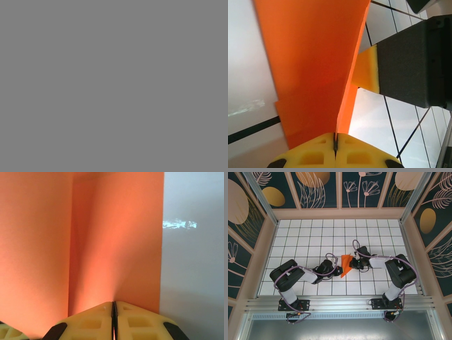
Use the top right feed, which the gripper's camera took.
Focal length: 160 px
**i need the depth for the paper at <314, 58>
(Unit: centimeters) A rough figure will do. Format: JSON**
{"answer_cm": 11}

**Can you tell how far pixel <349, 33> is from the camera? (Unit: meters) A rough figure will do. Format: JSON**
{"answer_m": 0.12}

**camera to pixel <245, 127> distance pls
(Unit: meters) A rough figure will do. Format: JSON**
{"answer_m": 0.08}

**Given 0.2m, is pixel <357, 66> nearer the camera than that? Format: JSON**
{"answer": true}

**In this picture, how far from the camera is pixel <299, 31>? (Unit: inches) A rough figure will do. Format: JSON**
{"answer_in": 4}

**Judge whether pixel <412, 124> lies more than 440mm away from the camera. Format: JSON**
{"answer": false}

